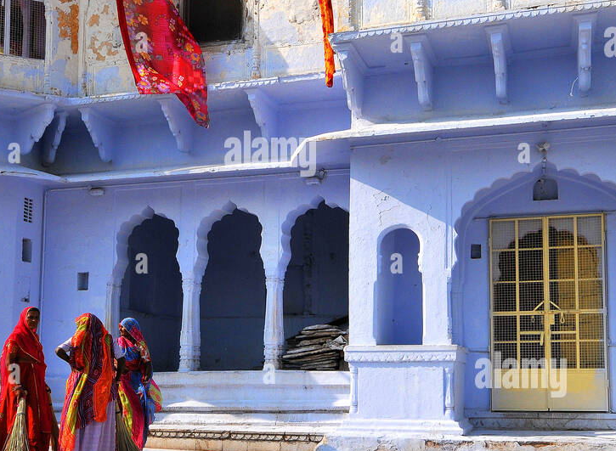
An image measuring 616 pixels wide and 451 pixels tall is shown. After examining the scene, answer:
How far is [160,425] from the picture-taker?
43.8 feet

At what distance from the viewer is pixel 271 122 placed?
1380 cm

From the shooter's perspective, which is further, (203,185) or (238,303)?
(238,303)

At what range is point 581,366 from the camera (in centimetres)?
1211

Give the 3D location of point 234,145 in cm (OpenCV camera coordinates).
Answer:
(-94, -102, 1406)

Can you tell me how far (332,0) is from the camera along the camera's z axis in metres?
13.5

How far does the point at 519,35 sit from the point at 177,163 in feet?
16.1

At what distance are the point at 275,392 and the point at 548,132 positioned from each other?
175 inches

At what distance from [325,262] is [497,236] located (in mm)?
4201

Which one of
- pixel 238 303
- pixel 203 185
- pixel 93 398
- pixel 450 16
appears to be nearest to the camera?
pixel 93 398

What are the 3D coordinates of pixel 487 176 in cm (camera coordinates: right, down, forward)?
(193, -53, 1199)

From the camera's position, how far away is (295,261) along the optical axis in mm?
16447

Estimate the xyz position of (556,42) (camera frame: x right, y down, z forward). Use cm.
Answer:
(264, -195, 1183)

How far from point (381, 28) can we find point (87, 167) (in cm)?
502

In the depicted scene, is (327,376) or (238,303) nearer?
(327,376)

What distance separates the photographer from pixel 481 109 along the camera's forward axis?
1218 centimetres

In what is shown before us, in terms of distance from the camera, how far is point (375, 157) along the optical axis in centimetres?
1240

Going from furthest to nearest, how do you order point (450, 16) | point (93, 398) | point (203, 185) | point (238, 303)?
point (238, 303), point (203, 185), point (450, 16), point (93, 398)

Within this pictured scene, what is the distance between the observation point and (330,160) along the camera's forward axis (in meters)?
13.1

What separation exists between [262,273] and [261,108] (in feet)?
12.7

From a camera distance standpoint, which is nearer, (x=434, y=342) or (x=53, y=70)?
(x=434, y=342)

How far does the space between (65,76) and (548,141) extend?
6350mm

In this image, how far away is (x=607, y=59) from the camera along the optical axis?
11.8 meters
